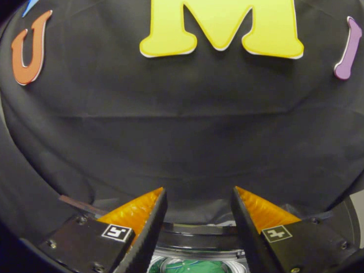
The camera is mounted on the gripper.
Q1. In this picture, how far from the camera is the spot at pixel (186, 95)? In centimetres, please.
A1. The spot at pixel (186, 95) appears at a camera distance of 35.3 cm.

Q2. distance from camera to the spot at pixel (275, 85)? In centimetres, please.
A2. Seen from the camera, the spot at pixel (275, 85) lies at a depth of 31.0 cm.

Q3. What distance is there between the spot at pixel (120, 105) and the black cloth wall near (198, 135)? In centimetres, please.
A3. The spot at pixel (120, 105) and the black cloth wall near (198, 135) sit about 22.9 cm from each other.

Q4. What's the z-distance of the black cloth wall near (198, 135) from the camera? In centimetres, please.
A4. The image puts the black cloth wall near (198, 135) at a depth of 43.0 cm.

